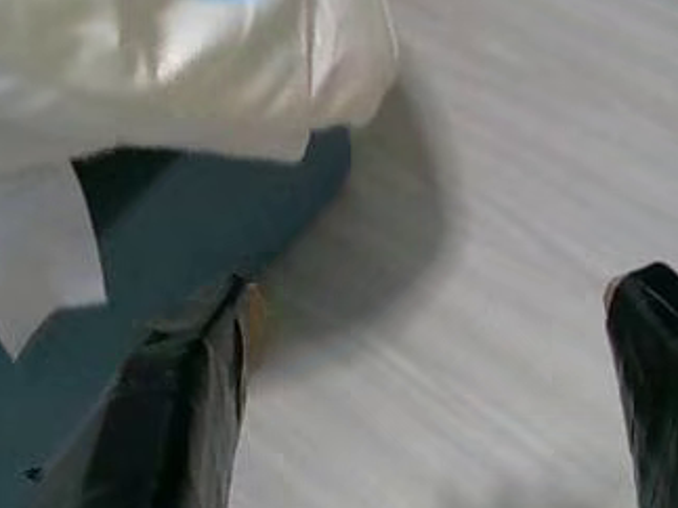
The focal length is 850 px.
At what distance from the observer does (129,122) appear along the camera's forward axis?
10.09 inches

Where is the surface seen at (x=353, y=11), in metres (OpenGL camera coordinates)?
(0.006, 0.095, -0.330)

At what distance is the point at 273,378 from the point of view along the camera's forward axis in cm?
57.5

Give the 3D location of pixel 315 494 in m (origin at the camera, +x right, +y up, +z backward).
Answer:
(-0.014, -0.149, -0.535)

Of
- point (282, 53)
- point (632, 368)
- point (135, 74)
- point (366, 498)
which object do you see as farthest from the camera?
point (366, 498)

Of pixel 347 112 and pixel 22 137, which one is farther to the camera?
pixel 347 112

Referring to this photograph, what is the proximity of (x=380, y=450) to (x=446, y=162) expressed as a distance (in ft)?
0.716

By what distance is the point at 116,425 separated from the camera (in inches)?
2.95

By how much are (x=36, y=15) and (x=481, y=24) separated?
54.4cm

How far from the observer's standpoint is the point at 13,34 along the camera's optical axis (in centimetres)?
19.9

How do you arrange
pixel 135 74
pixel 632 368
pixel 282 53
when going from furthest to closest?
pixel 282 53 > pixel 135 74 > pixel 632 368

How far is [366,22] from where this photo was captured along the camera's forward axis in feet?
1.116

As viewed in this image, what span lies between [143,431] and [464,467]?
0.479 meters

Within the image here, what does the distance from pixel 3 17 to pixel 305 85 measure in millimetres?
132

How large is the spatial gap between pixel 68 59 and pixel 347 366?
0.384m

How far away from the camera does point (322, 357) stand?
1.889ft

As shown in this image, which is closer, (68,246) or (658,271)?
(658,271)

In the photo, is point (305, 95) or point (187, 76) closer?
point (187, 76)

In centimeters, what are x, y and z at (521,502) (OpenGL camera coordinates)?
(10.9, -14.8, -51.4)

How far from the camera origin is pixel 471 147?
0.634 m

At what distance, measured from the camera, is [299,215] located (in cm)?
60.7

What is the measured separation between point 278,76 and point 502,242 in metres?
0.336

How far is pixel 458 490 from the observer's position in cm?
52.3
